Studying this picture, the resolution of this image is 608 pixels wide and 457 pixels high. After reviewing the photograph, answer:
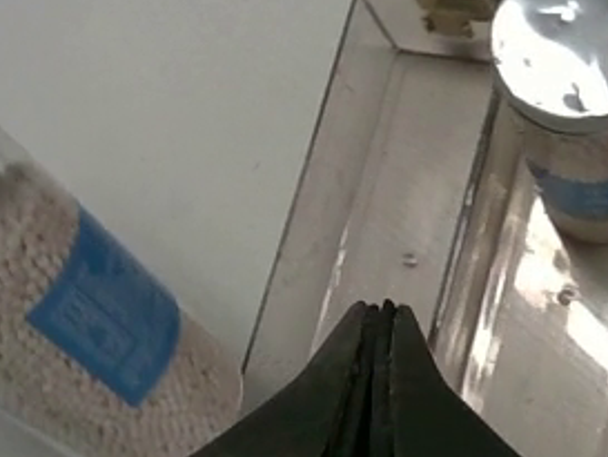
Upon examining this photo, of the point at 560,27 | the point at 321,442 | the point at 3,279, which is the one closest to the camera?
the point at 321,442

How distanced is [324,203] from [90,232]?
0.186 meters

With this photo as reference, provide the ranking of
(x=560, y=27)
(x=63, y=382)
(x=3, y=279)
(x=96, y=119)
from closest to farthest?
(x=3, y=279) < (x=63, y=382) < (x=560, y=27) < (x=96, y=119)

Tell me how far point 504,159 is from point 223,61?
0.570 ft

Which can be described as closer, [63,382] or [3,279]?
[3,279]

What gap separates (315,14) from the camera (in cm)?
48.6

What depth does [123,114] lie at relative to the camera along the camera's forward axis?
0.516 meters

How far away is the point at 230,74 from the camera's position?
1.628 feet

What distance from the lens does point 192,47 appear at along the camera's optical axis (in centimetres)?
51.1

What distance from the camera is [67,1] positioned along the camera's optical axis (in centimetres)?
55.8

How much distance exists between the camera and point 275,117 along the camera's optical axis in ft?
1.565

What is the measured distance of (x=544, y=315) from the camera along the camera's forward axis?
0.392 meters

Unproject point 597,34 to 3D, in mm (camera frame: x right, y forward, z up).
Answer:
(91, 259, 60)

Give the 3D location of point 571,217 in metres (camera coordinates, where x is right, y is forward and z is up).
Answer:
(0.113, 0.359, 0.005)

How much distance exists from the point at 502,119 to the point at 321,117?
0.095m

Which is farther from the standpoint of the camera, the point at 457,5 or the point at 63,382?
the point at 457,5

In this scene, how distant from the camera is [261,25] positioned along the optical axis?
1.634 ft

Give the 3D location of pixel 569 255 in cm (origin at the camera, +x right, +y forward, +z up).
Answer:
(12.4, 39.6, -1.2)

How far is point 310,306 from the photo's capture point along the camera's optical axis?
425mm

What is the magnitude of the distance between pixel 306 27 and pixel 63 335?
292 mm

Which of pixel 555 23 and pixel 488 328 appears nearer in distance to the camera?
pixel 555 23

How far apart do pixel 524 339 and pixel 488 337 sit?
17 mm

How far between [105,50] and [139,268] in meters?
0.298
